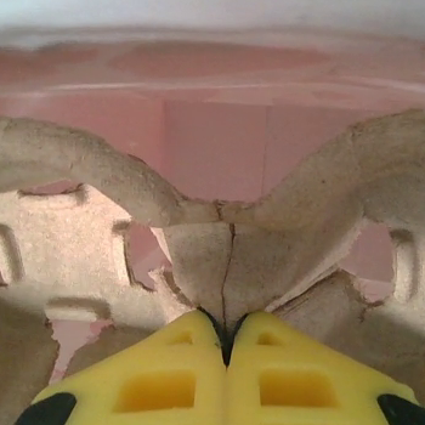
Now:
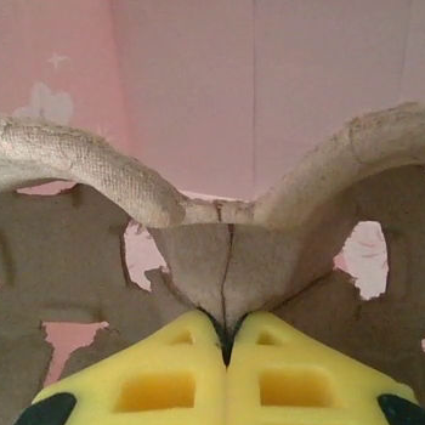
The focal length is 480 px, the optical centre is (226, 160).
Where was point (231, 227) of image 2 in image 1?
moved
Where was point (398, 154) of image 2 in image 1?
moved
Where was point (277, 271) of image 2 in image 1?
moved
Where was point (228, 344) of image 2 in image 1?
on the gripper
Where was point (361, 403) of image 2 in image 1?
on the gripper
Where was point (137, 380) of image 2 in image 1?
on the gripper
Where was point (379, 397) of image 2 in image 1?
on the gripper
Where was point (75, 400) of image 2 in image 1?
on the gripper
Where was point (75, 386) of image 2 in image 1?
on the gripper
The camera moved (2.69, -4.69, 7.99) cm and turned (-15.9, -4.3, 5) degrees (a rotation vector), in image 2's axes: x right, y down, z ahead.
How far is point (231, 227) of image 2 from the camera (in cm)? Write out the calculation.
In image 1: it moved, so can't triangulate
Estimated depth ≈ 9.1 cm
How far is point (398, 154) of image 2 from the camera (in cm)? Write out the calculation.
In image 1: it moved, so can't triangulate
Estimated depth ≈ 8.0 cm
